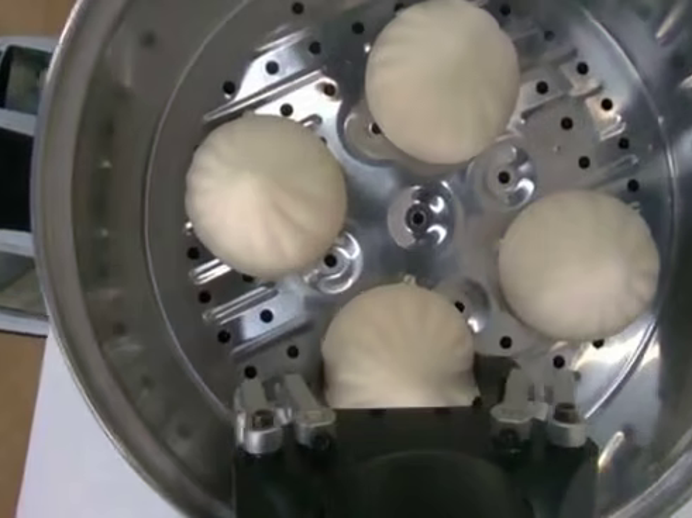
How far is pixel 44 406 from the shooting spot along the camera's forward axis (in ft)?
1.354

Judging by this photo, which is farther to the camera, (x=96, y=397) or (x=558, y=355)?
(x=558, y=355)

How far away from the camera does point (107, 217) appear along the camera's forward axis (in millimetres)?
211

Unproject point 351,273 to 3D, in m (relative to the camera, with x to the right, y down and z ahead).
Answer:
(0.003, 0.008, 0.244)

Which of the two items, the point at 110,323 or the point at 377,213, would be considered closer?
the point at 110,323

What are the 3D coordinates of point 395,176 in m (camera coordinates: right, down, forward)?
(0.026, -0.043, 0.242)

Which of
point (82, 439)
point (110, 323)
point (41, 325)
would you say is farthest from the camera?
point (41, 325)

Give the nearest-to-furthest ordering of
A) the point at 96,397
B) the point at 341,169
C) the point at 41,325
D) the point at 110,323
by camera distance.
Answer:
the point at 96,397, the point at 110,323, the point at 341,169, the point at 41,325

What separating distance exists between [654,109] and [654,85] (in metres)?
0.011

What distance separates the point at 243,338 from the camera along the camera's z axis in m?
0.247

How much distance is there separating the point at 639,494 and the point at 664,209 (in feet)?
0.434

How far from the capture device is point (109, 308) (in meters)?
0.201

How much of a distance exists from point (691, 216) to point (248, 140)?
0.667ft

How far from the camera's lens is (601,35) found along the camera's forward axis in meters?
0.226

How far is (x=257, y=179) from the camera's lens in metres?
0.198

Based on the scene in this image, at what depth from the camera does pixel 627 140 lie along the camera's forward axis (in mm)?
226

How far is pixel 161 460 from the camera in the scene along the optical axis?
0.584 ft

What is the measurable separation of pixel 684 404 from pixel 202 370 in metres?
0.220

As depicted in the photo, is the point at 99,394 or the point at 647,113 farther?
the point at 647,113

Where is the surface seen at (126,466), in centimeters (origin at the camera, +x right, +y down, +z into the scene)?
(-18.5, 17.6, 41.0)

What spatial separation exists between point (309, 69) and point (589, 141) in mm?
150

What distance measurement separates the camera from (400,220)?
0.792 feet

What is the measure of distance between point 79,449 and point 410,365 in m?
0.342
